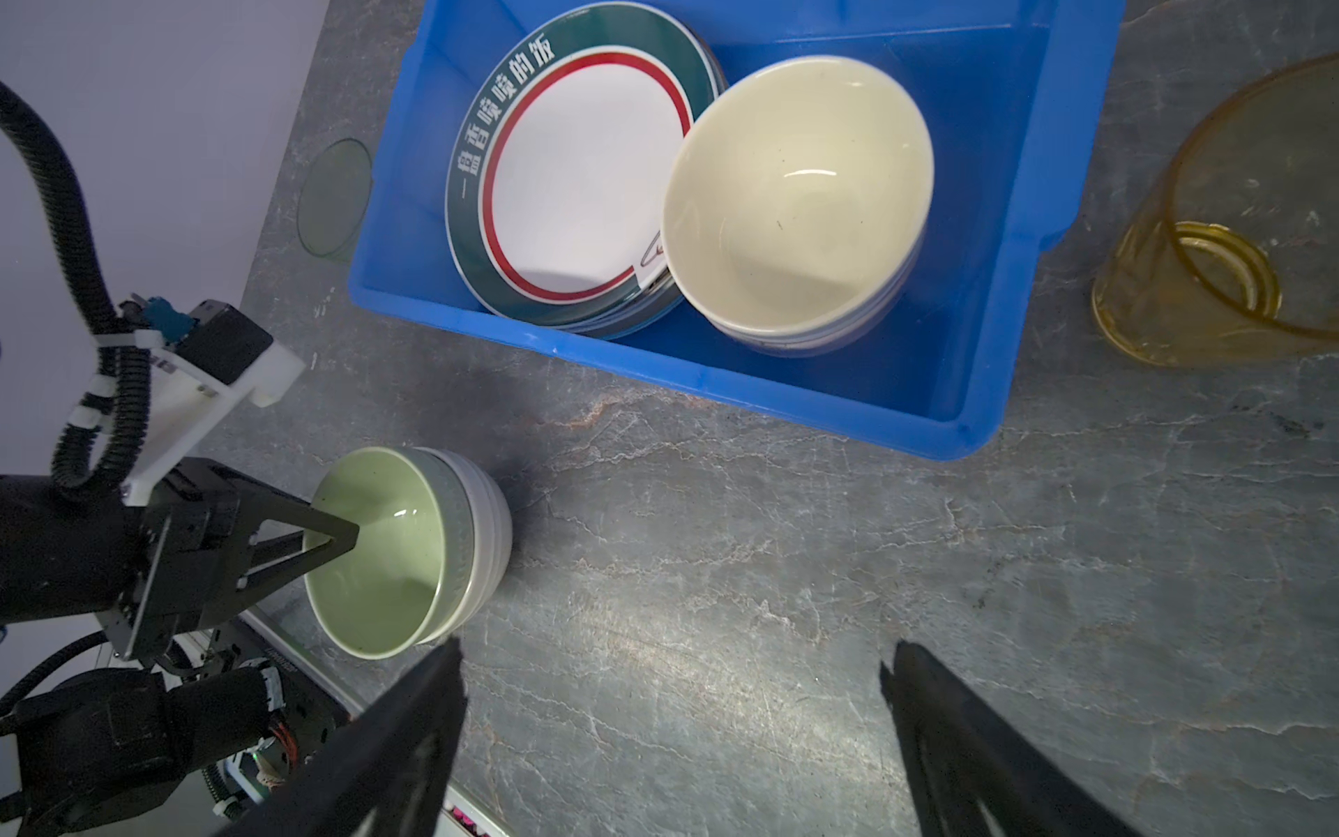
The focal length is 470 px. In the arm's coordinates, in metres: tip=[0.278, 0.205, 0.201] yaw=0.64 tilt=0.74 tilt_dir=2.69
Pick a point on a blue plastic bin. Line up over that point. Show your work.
Blue plastic bin: at (1001, 68)
Spot straight below the gripper: (803, 554)
Gap right in the image ~ 0.119 m
Gap up in the image ~ 0.244 m
Image right, in the arm's axes = (cos(yaw), sin(yaw)) = (cos(0.64), sin(0.64)) = (0.802, 0.597)
Image up, in the arm's axes = (-sin(yaw), cos(yaw)) = (-0.597, 0.802)
Move = gap right * image right + gap up * image up = 0.119 * (0.802, 0.597) + 0.244 * (-0.597, 0.802) = (-0.050, 0.267) m
Goal = tip + move = (0.278, 0.205) + (-0.050, 0.267) = (0.228, 0.472) m
Distance to move = sqrt((-0.050)**2 + 0.267**2) = 0.272 m
Lined up before the move (within 0.02 m)? 0.272 >= 0.02, so no
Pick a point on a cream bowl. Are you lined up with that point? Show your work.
Cream bowl: at (802, 178)
Spot straight below the gripper: (803, 554)
Gap right in the image ~ 0.018 m
Gap up in the image ~ 0.172 m
Image right, in the arm's axes = (cos(yaw), sin(yaw)) = (cos(0.64), sin(0.64)) = (0.802, 0.597)
Image up, in the arm's axes = (-sin(yaw), cos(yaw)) = (-0.597, 0.802)
Move = gap right * image right + gap up * image up = 0.018 * (0.802, 0.597) + 0.172 * (-0.597, 0.802) = (-0.088, 0.149) m
Goal = tip + move = (0.278, 0.205) + (-0.088, 0.149) = (0.190, 0.354) m
Distance to move = sqrt((-0.088)**2 + 0.149**2) = 0.173 m
Lined up (within 0.02 m)? 0.173 >= 0.02, so no
